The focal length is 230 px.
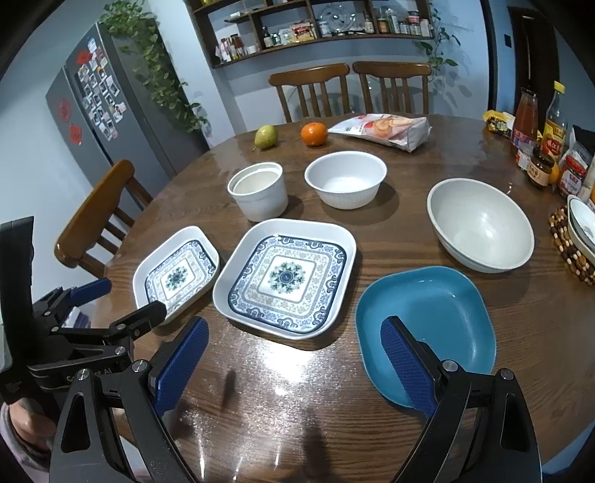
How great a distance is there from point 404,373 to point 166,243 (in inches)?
14.91

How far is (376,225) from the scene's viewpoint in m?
0.29

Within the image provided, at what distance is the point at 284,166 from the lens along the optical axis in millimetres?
448

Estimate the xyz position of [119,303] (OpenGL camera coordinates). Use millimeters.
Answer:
(-312, -87, -311)

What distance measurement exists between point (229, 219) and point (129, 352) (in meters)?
0.29

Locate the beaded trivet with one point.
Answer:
[573, 249]

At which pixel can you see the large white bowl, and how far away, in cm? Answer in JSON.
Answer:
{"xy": [480, 225], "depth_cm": 22.7}

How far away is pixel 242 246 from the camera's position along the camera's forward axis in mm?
293

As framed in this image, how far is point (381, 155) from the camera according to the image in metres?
0.40

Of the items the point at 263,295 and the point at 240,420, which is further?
the point at 263,295

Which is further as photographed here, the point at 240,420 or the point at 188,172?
the point at 188,172

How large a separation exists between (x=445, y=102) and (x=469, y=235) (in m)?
1.45

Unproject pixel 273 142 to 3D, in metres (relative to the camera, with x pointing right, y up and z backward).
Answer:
(-0.055, 0.275, -0.516)

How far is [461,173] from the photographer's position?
319 mm

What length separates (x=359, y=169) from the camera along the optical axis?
1.093ft

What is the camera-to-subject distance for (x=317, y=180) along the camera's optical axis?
0.33 m

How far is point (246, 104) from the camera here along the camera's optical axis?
1.29 metres

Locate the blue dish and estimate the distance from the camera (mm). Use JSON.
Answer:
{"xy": [424, 327], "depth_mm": 186}

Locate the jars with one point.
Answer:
(539, 171)

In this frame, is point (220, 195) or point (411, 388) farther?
point (220, 195)

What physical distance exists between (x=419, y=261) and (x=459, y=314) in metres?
0.08
